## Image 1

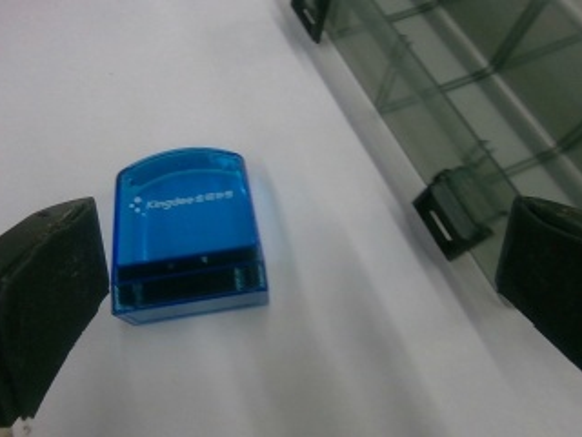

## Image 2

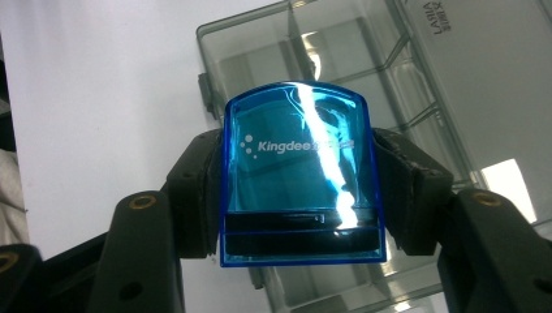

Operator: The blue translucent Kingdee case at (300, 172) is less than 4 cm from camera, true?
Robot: No
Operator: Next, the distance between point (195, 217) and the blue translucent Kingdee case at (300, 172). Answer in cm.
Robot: 3.3 cm
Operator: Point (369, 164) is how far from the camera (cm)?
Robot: 9.0 cm
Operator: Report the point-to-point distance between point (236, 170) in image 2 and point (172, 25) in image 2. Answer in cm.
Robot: 20.0 cm
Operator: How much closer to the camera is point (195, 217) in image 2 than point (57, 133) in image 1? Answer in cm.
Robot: 9.4 cm
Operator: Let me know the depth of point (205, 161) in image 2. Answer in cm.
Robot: 8.1 cm
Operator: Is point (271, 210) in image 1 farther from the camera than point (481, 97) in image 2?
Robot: No
